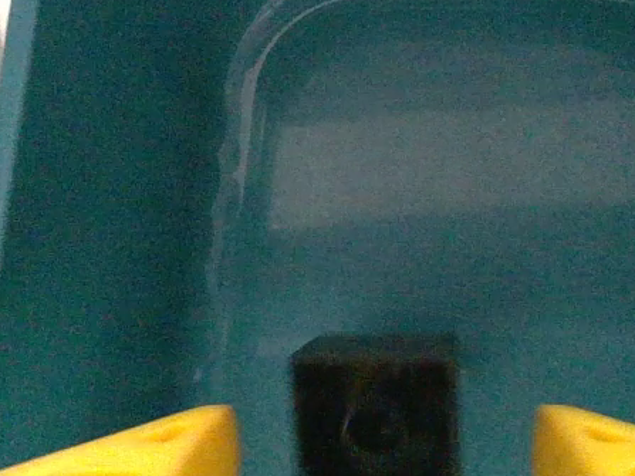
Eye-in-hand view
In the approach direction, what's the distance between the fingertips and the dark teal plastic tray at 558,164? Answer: 67 mm.
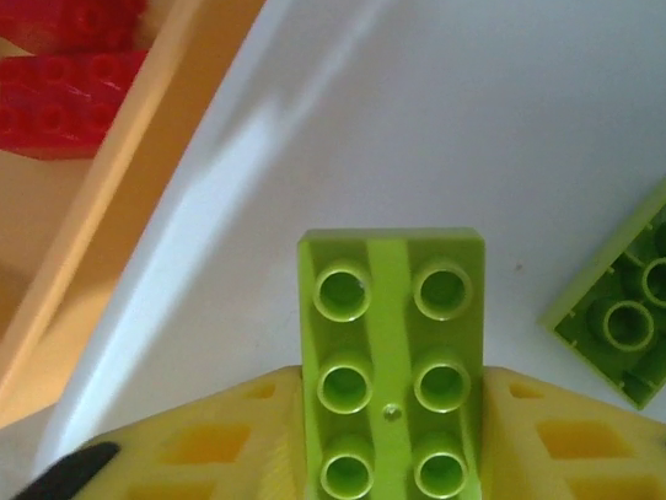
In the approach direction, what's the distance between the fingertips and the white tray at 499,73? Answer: 99 mm.
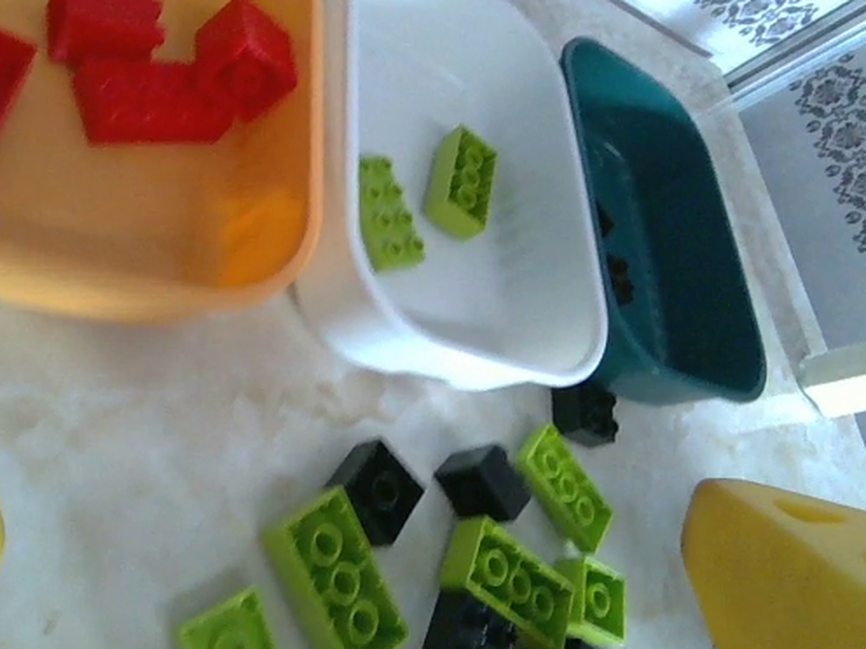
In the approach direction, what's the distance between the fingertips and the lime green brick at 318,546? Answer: 124 mm.
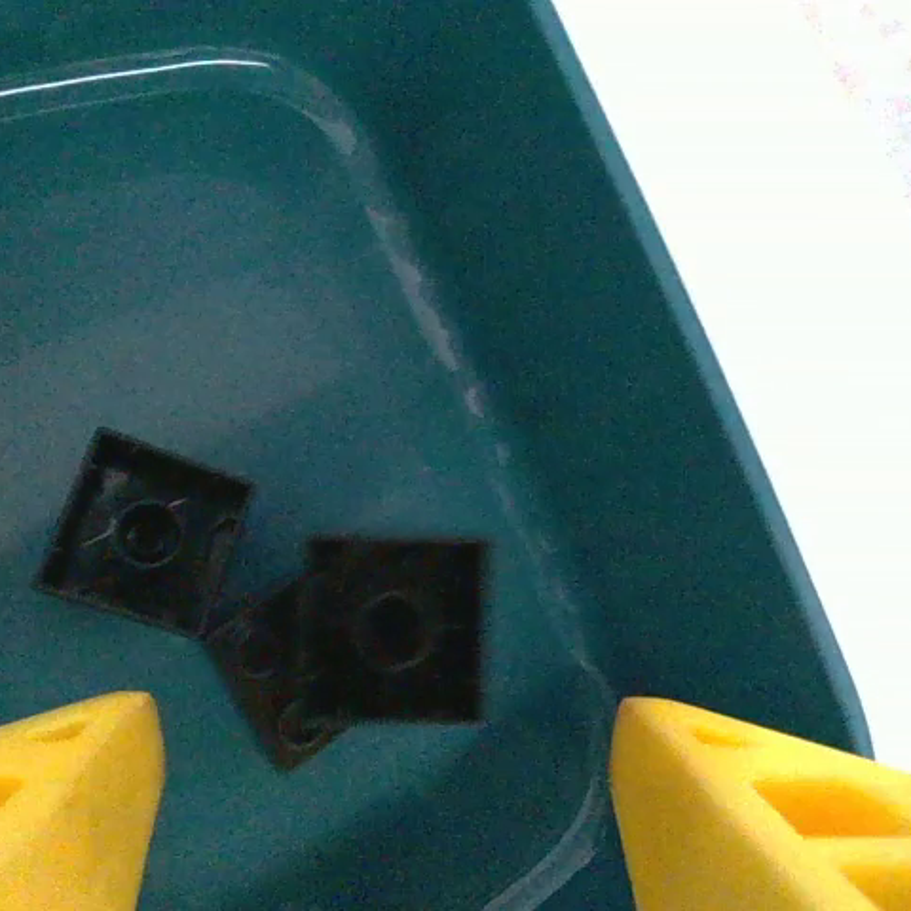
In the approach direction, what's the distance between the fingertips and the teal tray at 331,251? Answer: 120 mm.
